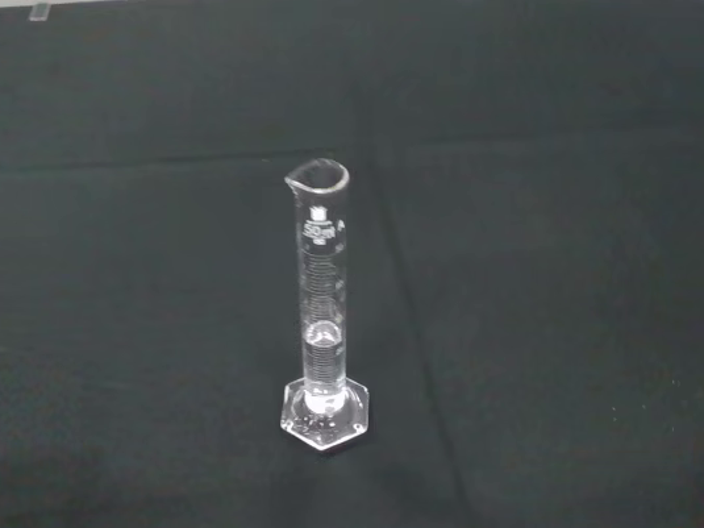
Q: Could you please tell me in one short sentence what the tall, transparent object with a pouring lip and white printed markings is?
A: It is a graduated cylinder.
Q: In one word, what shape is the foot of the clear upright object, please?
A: Hexagonal
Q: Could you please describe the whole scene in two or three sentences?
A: A clear graduated cylinder marked 50 ml stands upright on a dark, creased surface, partly filled with a clear liquid. The surface around it is mostly bare, with a small pale strip of something at the top left corner.
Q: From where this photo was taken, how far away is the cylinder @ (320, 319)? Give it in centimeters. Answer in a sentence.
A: I'd estimate 46.2 cm.
